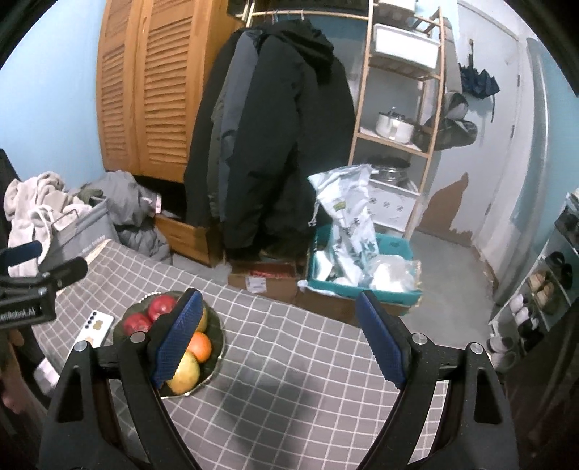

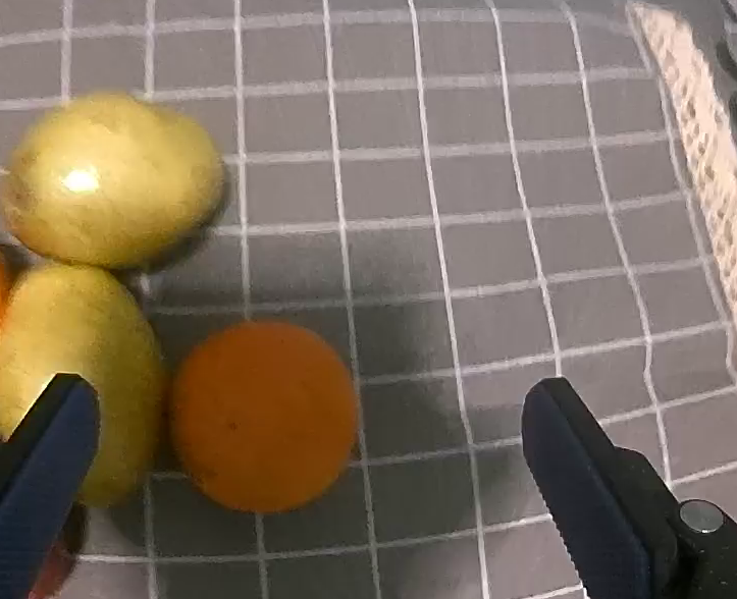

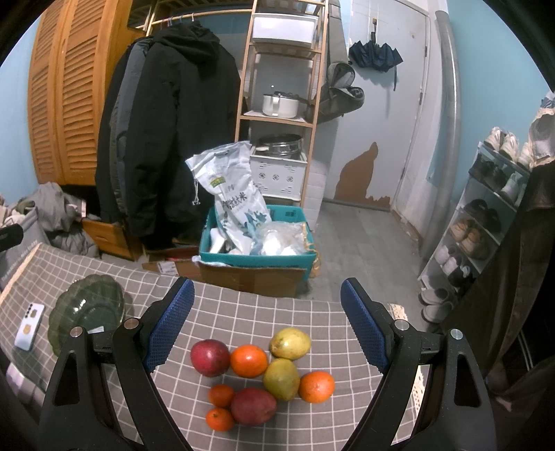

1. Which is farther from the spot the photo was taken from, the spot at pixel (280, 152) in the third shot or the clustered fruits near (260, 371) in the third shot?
That's the spot at pixel (280, 152) in the third shot.
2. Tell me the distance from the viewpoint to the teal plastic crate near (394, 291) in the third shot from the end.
Somewhere near 58.6 centimetres.
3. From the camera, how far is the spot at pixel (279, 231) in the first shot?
Estimated at 77.2 centimetres.
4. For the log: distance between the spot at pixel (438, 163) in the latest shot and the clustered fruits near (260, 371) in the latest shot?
173.6 centimetres
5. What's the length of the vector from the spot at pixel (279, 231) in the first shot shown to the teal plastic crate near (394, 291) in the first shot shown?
I'd say 43.1 centimetres.
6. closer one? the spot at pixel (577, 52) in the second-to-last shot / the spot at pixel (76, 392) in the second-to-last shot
The spot at pixel (76, 392) in the second-to-last shot is closer.
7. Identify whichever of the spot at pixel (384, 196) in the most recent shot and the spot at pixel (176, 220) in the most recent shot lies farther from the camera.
Probably the spot at pixel (384, 196) in the most recent shot.
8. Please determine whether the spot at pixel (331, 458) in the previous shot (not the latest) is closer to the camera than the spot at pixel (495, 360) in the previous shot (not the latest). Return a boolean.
True
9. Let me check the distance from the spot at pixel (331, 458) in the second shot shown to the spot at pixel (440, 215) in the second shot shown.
My estimate is 12.1 centimetres.
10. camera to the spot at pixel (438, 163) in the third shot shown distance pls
The depth is 119.7 centimetres.
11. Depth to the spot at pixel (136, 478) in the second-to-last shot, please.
18.6 centimetres, roughly.
